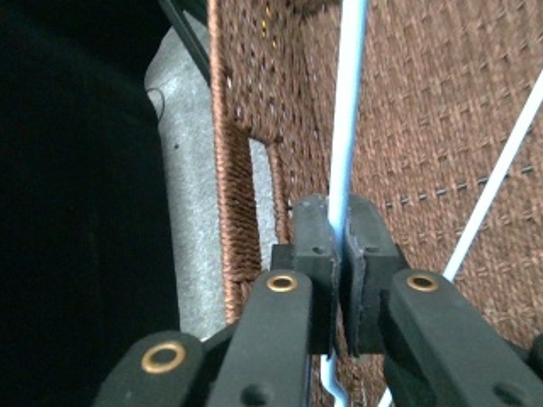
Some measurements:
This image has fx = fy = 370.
(1) is the camera less than 3.3 centimetres away from the spot at pixel (296, 284)
Write 1 for yes and 0 for no.
Solution: 0
(2) For the spot at pixel (436, 311) and the spot at pixel (270, 24), which is farther from the camera? Tell me briefly.
Solution: The spot at pixel (270, 24).
(3) What's the range from the camera to the spot at pixel (447, 321) in centimetres? A rough figure will do. Tell me briefly.
Solution: Somewhere near 6 centimetres.
(4) Which has more distance from the camera: the spot at pixel (314, 39) or the spot at pixel (306, 302)? Tell me briefly.
Solution: The spot at pixel (314, 39).
(5) Work out how far the spot at pixel (453, 312) is from the camera's viewpoint. (in centimetres) A rough figure will do. Answer in a sentence.
Solution: It's about 6 centimetres away.
(6) Please give distance of the spot at pixel (296, 284) from the spot at pixel (453, 312). (in centimetres) A rough figure will do. Tell me briefly.
Solution: Somewhere around 3 centimetres.
(7) Calculate the distance from the spot at pixel (270, 24) to the spot at pixel (436, 311). (in centimetres) A rough figure will do. Answer in a sentence.
Solution: It's about 25 centimetres.
